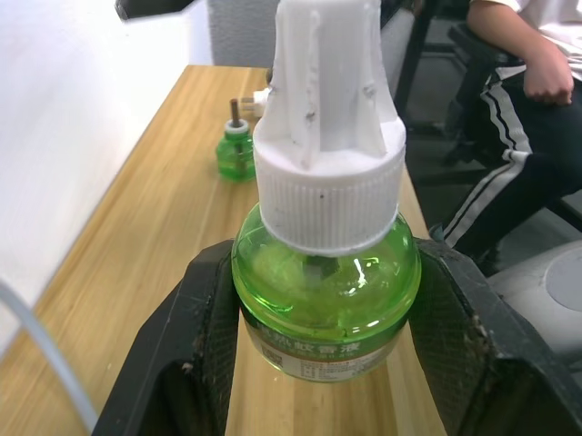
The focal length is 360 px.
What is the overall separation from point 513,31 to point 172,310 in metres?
1.018

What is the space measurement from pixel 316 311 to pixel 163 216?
252 millimetres

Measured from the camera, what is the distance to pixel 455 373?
0.219 feet

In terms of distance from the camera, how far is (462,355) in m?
0.064

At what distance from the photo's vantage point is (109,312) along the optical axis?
23.4cm

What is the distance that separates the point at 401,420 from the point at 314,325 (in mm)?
171

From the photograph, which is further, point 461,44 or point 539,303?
point 461,44

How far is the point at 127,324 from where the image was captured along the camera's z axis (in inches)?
8.93

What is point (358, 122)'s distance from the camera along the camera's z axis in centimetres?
5.8

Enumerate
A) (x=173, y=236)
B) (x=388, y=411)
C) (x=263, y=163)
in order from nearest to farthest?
(x=263, y=163)
(x=388, y=411)
(x=173, y=236)

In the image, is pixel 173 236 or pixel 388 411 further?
pixel 173 236

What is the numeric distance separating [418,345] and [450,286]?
21 millimetres

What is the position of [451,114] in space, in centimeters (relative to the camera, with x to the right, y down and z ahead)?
(44.5, -27.8, 95.8)

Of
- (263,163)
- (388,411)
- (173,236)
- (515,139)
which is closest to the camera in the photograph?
(263,163)

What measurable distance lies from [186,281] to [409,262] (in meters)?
0.046

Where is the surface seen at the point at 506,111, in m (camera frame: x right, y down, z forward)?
(0.535, -0.258, 0.854)

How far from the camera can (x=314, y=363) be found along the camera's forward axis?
7.5 cm

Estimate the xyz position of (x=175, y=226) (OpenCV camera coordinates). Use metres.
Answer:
(-0.091, 0.008, 0.288)

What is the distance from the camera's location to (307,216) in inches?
2.38

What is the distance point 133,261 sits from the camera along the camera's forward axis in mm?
264

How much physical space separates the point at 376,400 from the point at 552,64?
0.878 meters

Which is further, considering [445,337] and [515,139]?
[515,139]

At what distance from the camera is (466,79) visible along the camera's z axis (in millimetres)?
922
